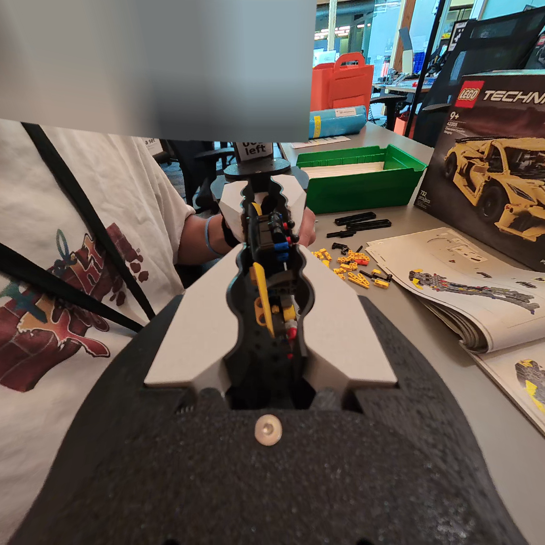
Is the point at (66, 374) farther from the camera than the point at (443, 447)? Answer: Yes.
How far does the point at (373, 382) lie from the point of view of this shot? Report lengths in centimetres. Digits only. Answer: 6.3
If I'm looking through this camera, how far away is the point at (416, 55)? Report lengths in centimetres. Digits only. Answer: 408.5
